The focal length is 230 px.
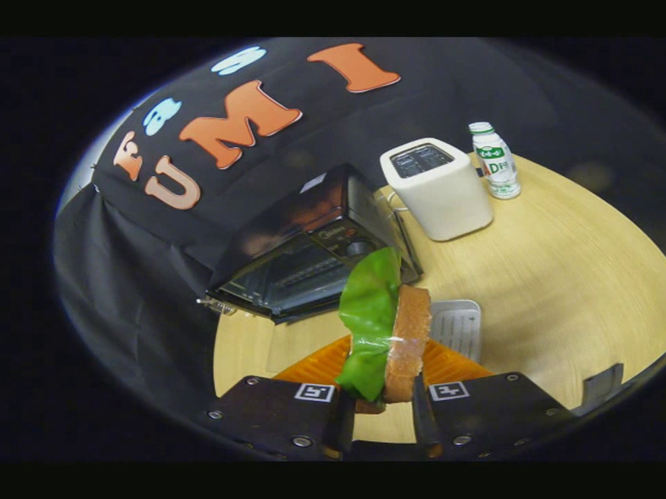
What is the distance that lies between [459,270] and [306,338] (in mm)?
316

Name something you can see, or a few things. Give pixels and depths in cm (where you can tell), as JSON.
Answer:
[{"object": "orange ribbed plate", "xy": [321, 364], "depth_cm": 9.7}, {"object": "light wood-grain table", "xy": [571, 277], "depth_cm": 16.0}, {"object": "pale card", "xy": [460, 326], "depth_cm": 23.4}, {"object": "sandwich", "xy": [386, 339], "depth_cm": 9.3}, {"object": "small white bottle", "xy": [496, 163], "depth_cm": 27.7}, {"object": "oven", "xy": [307, 256]}]

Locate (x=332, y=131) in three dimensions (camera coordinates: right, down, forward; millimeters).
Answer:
(-20, -381, 564)

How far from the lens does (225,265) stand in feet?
1.28

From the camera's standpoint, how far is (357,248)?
0.872ft

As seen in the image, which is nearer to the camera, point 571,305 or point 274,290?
point 571,305

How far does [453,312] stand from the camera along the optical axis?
25.3 cm

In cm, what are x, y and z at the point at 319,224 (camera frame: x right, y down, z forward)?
(-1.6, -3.1, 25.2)

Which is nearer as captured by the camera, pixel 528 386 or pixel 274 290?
pixel 528 386

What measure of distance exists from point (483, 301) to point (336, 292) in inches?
9.58

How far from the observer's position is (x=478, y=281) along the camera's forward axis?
0.854ft

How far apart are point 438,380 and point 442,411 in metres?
0.03

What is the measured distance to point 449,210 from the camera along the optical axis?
0.956 ft

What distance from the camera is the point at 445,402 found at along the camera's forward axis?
0.172ft

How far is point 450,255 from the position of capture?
1.058ft

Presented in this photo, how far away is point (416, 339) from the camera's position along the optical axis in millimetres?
88

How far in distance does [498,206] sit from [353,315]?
0.37 meters

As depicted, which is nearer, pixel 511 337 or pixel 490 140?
pixel 511 337
